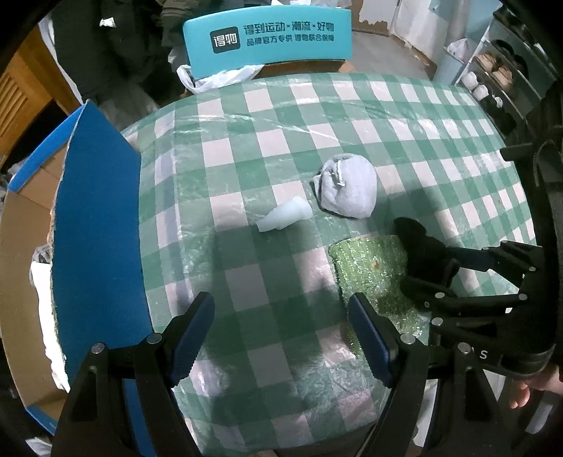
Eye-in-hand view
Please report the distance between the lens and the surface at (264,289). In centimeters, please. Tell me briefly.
Estimated at 17.4cm.

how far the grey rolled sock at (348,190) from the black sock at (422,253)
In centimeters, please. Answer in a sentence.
That's roughly 9.0cm.

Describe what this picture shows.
A black gripper reaches over a table with a green and white checked cover, where a few small bundled items lie between a blue open box on the left and a teal box with printed characters at the back, while another black robotic gripper on the right is near a dark bundle.

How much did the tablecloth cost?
Can't tell from the photo.

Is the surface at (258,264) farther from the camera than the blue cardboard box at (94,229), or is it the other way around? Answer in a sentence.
The farther one is the surface at (258,264).

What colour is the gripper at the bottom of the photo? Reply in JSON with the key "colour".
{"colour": "black"}

